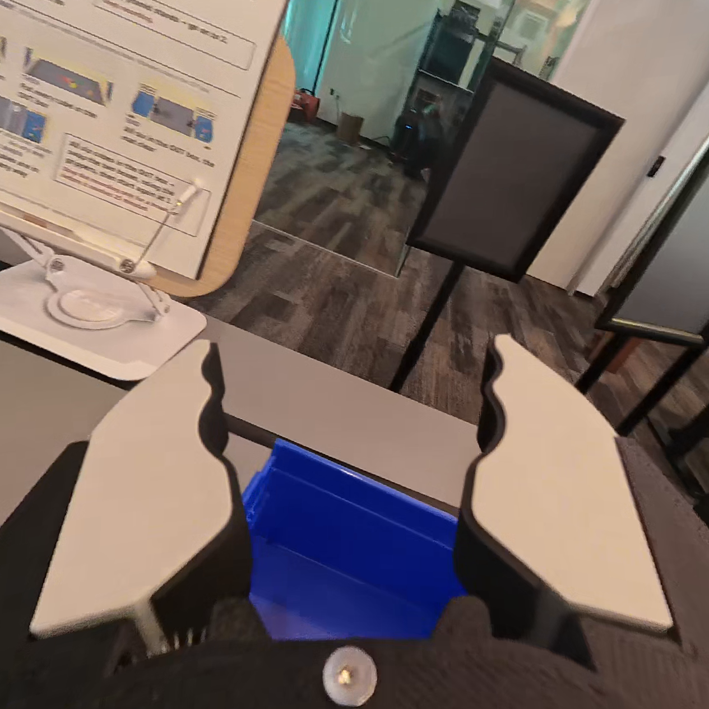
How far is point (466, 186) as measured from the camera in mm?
777

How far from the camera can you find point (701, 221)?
616 millimetres

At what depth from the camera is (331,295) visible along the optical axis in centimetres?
239.1

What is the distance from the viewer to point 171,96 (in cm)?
36.8

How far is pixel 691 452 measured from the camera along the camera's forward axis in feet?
7.64

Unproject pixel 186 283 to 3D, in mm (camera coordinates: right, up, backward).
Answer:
(-149, 63, -401)

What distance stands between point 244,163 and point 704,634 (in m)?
0.40

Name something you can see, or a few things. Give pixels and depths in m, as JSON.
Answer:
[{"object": "pale door", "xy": [680, 67], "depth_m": 3.106}]

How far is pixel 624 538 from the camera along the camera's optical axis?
69 mm

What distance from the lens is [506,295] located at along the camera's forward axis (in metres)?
3.39

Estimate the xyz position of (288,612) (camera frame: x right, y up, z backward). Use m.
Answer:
(-0.050, -0.192, -0.334)

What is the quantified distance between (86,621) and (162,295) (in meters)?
0.51

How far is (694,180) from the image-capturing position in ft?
1.89
